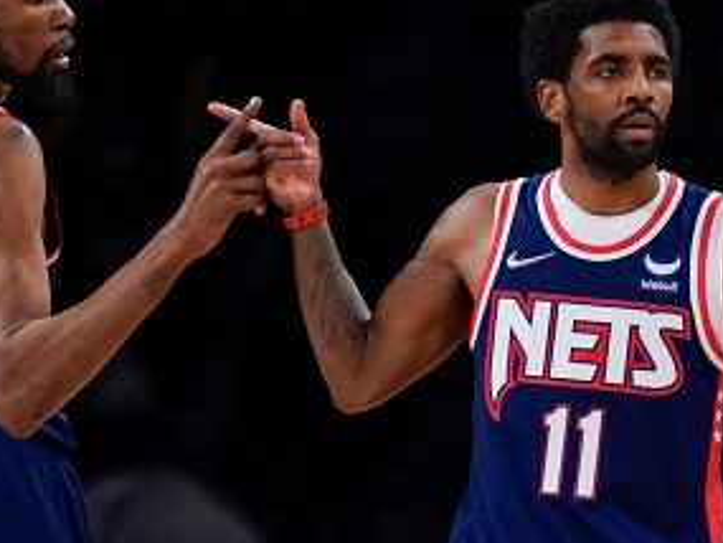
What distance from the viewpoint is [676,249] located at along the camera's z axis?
37.1 ft

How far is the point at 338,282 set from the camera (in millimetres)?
12009

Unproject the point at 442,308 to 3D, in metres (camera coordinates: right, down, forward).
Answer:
(0.17, 0.08, 11.75)

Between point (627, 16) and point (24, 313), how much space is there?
193 centimetres

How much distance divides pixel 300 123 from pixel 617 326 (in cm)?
94

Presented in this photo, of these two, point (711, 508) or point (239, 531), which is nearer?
point (711, 508)

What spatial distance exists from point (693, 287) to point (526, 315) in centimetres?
36

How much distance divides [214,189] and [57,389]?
650mm

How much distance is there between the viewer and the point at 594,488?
11.1 metres

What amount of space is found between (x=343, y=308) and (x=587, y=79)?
828mm

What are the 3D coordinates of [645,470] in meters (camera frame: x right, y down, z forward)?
(0.56, 0.40, 11.12)

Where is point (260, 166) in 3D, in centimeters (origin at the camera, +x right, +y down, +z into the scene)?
(-20, -21, 1097)

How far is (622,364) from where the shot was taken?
1117 centimetres

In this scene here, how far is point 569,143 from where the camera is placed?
1164 centimetres

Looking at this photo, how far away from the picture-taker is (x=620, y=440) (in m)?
11.1

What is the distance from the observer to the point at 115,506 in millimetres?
19919

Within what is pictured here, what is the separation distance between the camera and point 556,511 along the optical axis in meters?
11.1

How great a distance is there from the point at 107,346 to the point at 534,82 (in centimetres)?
195

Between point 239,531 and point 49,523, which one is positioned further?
point 239,531

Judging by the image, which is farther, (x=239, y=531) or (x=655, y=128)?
(x=239, y=531)

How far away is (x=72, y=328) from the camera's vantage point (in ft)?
33.2
